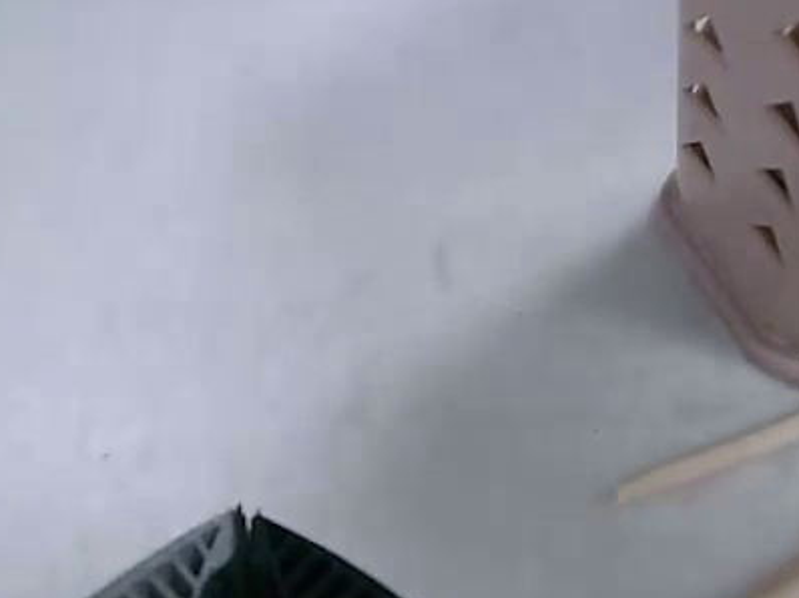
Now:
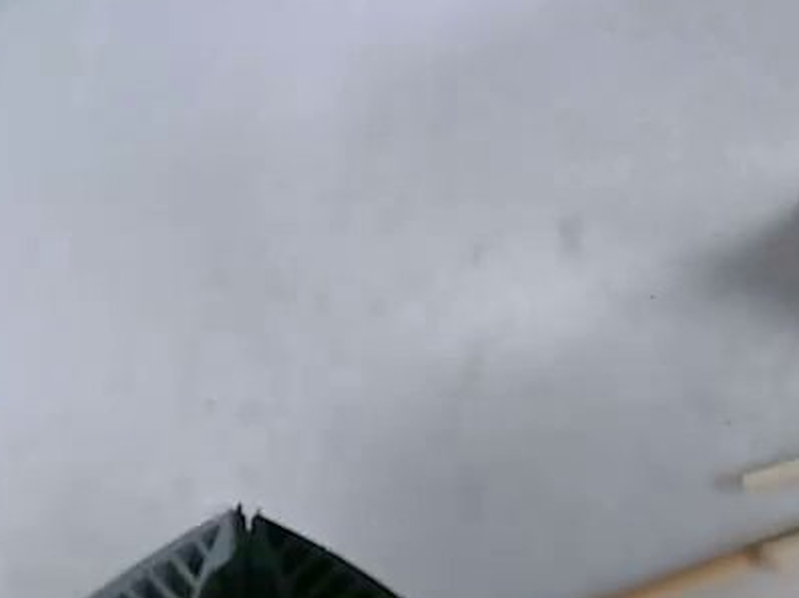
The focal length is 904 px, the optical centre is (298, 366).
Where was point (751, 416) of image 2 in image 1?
[620, 422]
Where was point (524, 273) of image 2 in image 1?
[404, 304]
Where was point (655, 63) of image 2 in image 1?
[512, 93]
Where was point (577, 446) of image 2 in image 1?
[463, 466]
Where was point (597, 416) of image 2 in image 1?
[479, 435]
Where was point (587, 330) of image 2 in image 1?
[465, 353]
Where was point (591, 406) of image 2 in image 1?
[473, 426]
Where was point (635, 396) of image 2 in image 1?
[513, 413]
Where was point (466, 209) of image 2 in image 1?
[347, 246]
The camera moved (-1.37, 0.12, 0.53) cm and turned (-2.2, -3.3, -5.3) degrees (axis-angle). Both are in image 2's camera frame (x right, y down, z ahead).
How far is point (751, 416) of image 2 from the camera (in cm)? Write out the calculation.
Same point in image 1: (620, 422)
Lens distortion: small
Without the rotation = (620, 422) rotated by (2.2, 3.3, 5.3) degrees = (674, 421)
Disparity in x = 674 − 751 = -77 px
Pixels from centre = 674 − 298 = 376 px
Depth = (focal length × move right − pixels from centre × move ahead) ÷ disparity = (904 × (-1.37) − 376 × 0.53) ÷ (-77) = (-1238.48 − 199.28) ÷ (-77) = -1437.76 ÷ (-77) = 18.7 cm
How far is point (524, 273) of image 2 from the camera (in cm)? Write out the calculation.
Same point in image 1: (404, 304)
Lens distortion: small
Without the rotation = (404, 304) rotated by (2.2, 3.3, 5.3) degrees = (465, 281)
Disparity in x = 465 − 524 = -59 px
Pixels from centre = 465 − 298 = 167 px
Depth = (focal length × move right − pixels from centre × move ahead) ÷ disparity = (904 × (-1.37) − 167 × 0.53) ÷ (-59) = (-1238.48 − 88.51) ÷ (-59) = -1326.99 ÷ (-59) = 22.5 cm
